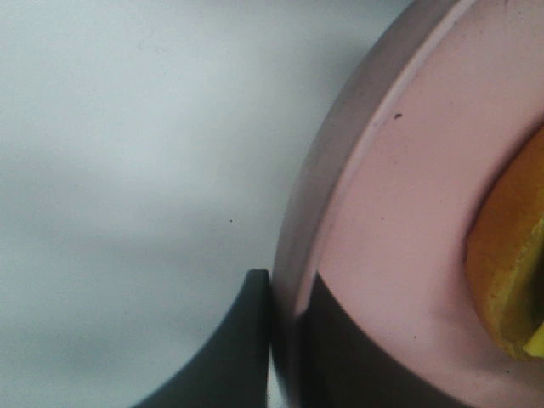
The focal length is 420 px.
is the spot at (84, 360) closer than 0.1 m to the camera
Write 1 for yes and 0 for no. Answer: 0
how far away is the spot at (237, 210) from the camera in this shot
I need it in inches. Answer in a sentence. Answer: The depth of the spot at (237, 210) is 8.7 in.
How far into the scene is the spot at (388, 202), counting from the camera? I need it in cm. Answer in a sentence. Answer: Relative to the camera, the spot at (388, 202) sits at a depth of 12.3 cm.
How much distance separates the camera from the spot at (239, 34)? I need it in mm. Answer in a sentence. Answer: From where the picture was taken, the spot at (239, 34) is about 203 mm away.
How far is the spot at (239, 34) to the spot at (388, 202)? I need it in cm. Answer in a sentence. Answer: The spot at (239, 34) and the spot at (388, 202) are 12.2 cm apart.
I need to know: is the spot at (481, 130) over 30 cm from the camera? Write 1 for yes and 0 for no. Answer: 0
